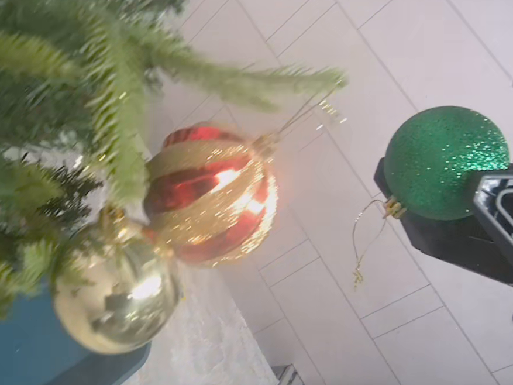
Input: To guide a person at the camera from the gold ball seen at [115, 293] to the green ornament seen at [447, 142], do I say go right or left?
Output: right
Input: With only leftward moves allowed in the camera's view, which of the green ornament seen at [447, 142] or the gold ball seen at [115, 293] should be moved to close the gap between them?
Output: the green ornament
